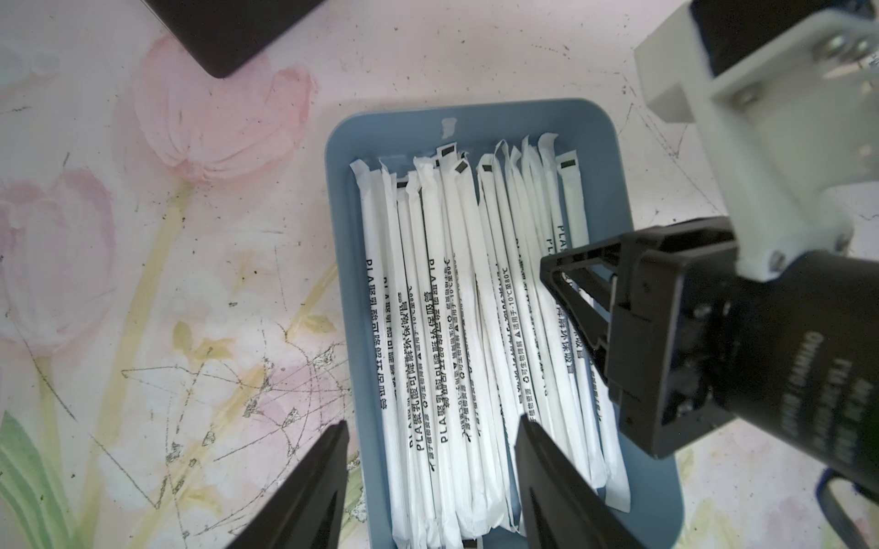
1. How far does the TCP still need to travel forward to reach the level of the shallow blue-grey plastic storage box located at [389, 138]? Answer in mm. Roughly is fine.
Roughly 152 mm
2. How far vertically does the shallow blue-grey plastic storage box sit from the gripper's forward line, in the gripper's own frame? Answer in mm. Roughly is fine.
Up: 69 mm
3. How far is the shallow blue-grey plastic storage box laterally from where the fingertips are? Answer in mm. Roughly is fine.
Left: 29 mm
